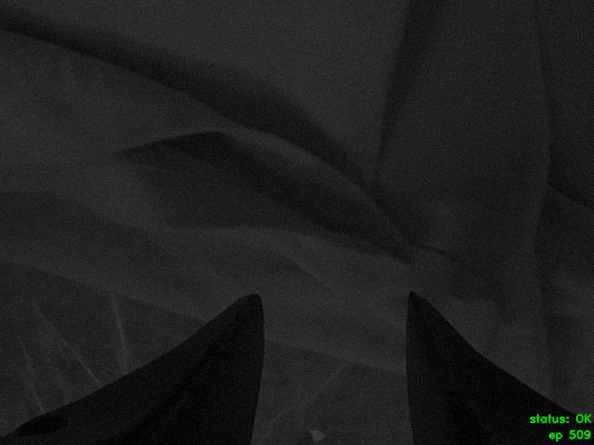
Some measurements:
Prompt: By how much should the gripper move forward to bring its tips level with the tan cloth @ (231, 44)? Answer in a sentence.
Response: Projected onto the approach axis, the distance from the fingertips to the tan cloth @ (231, 44) comes to 4.9 centimetres.

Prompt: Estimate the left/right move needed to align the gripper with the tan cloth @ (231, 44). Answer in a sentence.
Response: The arm's lateral step to align the jaws with the tan cloth @ (231, 44) is 2.4 centimetres left.

